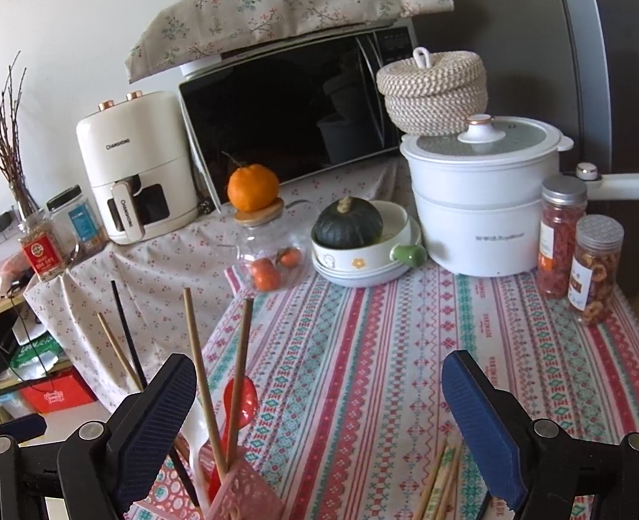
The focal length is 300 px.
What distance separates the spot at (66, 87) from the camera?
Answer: Approx. 71.1 centimetres.
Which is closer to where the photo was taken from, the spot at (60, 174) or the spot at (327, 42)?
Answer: The spot at (327, 42).
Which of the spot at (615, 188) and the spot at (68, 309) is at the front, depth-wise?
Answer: The spot at (615, 188).
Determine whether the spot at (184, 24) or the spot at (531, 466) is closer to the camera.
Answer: The spot at (531, 466).
